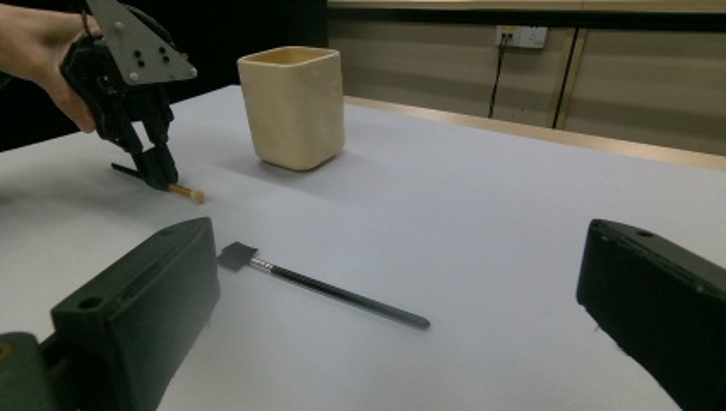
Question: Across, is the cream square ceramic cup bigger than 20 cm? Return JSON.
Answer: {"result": false}

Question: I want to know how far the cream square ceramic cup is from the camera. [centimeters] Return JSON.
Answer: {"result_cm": 33.4}

